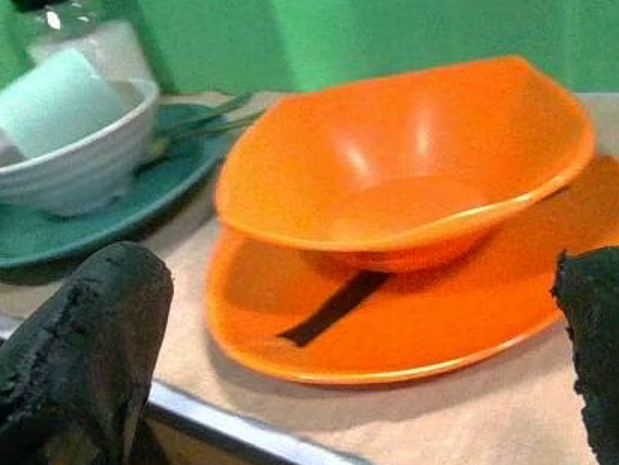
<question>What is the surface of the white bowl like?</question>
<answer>The outside of the white bowl has horizontal ridges.</answer>
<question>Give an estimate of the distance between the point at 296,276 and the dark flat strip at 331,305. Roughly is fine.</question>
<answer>The Euclidean distance from the point at 296,276 to the dark flat strip at 331,305 measures 3 centimeters.</answer>
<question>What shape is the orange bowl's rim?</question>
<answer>Rounded, with some straighter edges and corners</answer>
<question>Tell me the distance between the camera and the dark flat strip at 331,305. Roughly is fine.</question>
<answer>From the lens, the dark flat strip at 331,305 is about 29 centimeters away.</answer>
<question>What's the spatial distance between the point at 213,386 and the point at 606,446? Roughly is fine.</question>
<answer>The real-world distance between the point at 213,386 and the point at 606,446 is approximately 21 centimeters.</answer>
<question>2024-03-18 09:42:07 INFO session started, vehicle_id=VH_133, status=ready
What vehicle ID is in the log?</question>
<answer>VH_133</answer>
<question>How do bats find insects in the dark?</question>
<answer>Many bats use echolocation, making calls and listening for the echoes.</answer>
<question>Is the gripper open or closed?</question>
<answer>The gripper is open, with its two dark fingers wide apart.</answer>
